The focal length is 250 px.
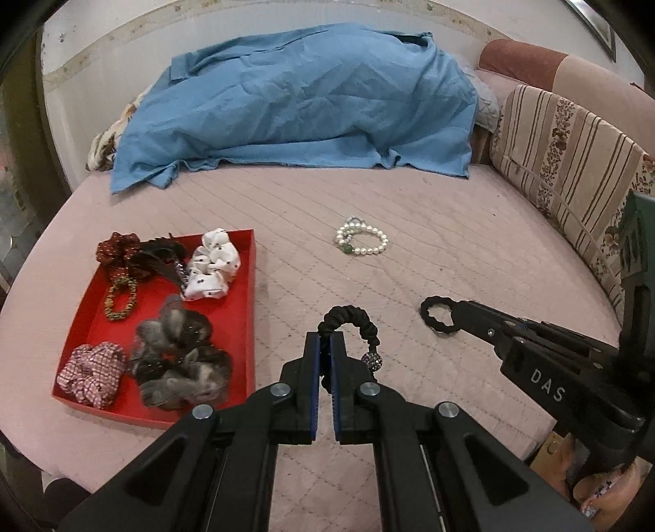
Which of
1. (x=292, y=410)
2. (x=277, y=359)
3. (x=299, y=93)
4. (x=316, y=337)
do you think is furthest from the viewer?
(x=299, y=93)

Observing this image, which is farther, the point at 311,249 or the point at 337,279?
the point at 311,249

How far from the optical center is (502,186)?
54.8 centimetres

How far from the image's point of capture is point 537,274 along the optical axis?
1.048 ft

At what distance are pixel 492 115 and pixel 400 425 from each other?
839 millimetres

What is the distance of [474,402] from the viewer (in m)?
0.196

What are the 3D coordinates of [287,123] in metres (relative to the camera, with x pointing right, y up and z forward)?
(-0.085, 0.341, 0.493)

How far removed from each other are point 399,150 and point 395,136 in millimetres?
39

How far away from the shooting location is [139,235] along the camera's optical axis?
34.1 centimetres

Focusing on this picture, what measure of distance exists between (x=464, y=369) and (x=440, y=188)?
405 mm

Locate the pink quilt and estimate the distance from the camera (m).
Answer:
(409, 270), 0.319 m

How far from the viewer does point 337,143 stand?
53.8 cm

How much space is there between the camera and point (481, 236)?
38.1 cm

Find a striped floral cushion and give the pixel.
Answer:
[573, 164]

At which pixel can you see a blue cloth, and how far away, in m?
[303,102], 0.465 m

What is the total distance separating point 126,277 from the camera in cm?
24.9

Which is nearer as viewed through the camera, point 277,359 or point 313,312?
point 277,359

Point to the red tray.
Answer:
(245,327)

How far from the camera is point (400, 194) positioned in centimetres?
45.2

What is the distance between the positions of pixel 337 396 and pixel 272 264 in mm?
254

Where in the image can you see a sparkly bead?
[371, 360]

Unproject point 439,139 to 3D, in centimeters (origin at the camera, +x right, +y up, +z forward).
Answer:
(30.2, 35.8, 54.7)

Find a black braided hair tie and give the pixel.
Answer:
(354, 319)
